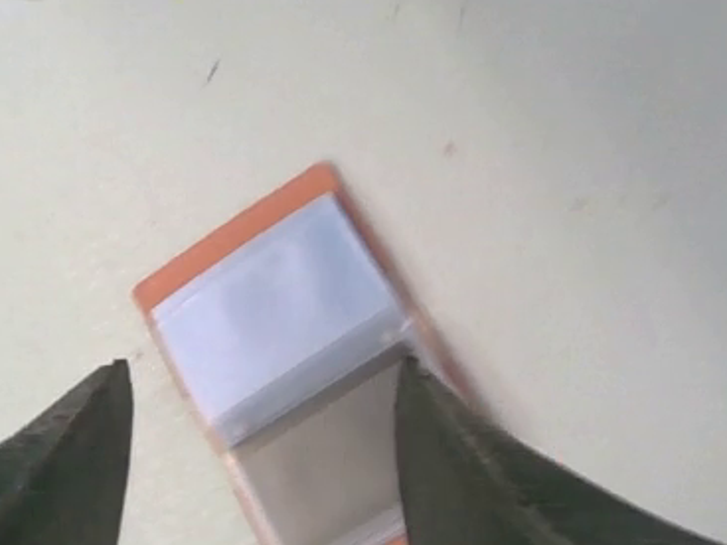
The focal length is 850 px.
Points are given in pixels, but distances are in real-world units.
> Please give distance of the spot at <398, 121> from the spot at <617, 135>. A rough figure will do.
Approx. 3 in
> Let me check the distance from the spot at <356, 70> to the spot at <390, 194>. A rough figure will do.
Approx. 2 in
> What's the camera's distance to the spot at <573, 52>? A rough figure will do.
Approx. 14 in
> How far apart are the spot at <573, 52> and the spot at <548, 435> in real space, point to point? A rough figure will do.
Approx. 6 in
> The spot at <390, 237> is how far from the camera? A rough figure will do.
Approx. 14 in
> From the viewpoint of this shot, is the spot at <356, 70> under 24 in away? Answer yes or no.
Yes
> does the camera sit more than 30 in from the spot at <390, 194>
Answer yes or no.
No
